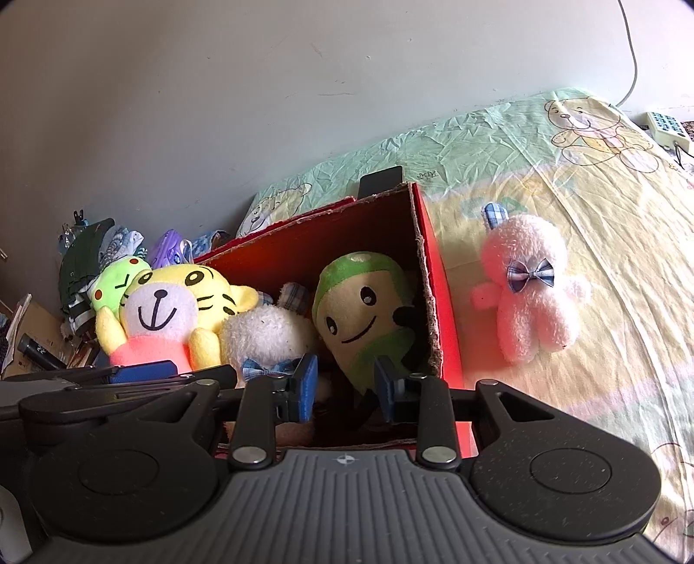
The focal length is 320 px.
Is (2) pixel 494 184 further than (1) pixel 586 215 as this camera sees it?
Yes

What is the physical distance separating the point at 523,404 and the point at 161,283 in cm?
28.0

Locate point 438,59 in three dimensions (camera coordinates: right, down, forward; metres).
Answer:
(0.162, -0.401, 0.466)

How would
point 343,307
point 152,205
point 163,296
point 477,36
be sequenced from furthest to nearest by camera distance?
point 152,205 → point 477,36 → point 163,296 → point 343,307

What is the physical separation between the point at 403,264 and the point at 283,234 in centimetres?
11.0

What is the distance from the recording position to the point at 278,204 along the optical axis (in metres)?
0.596

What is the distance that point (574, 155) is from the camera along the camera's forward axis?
0.345 metres

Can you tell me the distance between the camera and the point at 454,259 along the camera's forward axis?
335mm

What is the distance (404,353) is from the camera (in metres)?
0.192

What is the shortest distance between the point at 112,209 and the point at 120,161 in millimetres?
180

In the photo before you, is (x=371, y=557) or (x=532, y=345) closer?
(x=371, y=557)

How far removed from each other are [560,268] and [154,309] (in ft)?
1.112

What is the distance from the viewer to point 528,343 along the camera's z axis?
0.219 m

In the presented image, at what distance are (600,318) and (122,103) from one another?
2.915 feet

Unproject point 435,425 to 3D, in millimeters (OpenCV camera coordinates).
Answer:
(20, 33, 68)

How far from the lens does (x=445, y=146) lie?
1.599 ft

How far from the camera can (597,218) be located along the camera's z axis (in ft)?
0.906

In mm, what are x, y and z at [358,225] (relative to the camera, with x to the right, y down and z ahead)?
(8, -47, 266)

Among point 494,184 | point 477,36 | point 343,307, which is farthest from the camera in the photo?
point 477,36

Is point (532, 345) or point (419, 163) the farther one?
point (419, 163)

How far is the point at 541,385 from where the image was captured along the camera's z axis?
0.705 feet

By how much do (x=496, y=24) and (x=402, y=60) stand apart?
0.197 m

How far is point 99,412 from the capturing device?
8.7 cm
